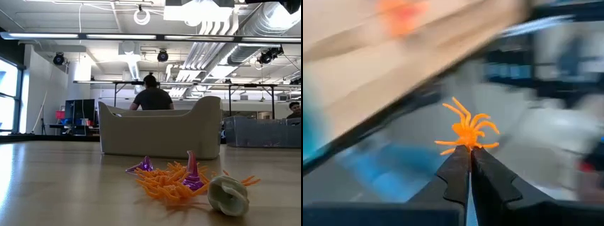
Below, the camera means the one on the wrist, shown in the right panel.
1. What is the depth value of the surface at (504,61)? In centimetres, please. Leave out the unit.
79.0
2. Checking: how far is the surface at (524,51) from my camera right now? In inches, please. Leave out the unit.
29.1
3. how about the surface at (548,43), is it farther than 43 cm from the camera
Yes
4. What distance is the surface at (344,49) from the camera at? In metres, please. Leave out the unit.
0.330
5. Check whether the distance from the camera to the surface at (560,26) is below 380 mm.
No
